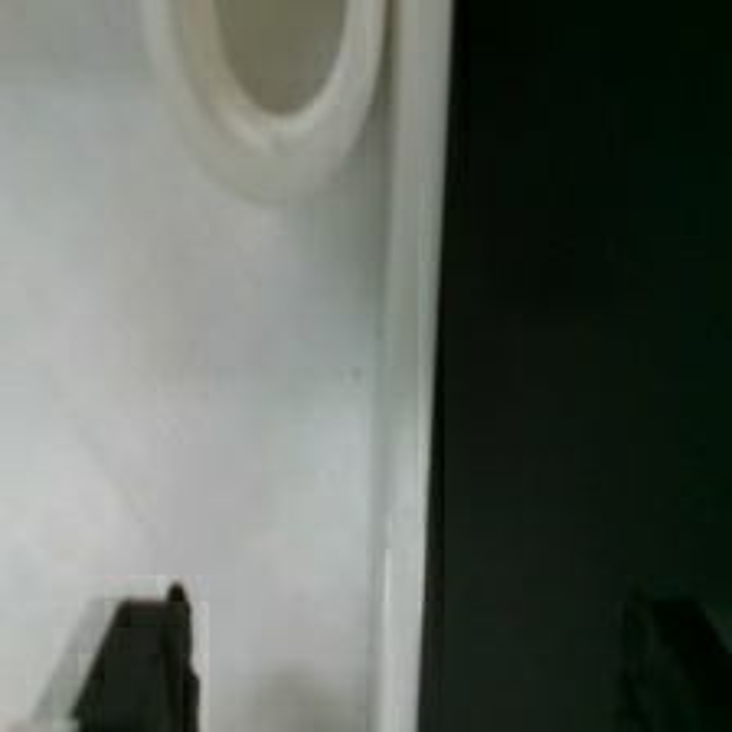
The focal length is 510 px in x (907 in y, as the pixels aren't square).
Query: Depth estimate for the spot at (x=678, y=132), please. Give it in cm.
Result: ~13.0 centimetres
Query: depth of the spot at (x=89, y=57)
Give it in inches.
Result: ~4.6 inches
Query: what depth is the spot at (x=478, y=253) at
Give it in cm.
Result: ~13.5 centimetres
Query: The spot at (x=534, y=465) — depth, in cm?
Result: ~14.7 centimetres
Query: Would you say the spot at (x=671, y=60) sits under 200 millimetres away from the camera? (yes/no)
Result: yes
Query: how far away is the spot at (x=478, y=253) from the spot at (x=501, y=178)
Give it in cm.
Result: ~1.2 centimetres
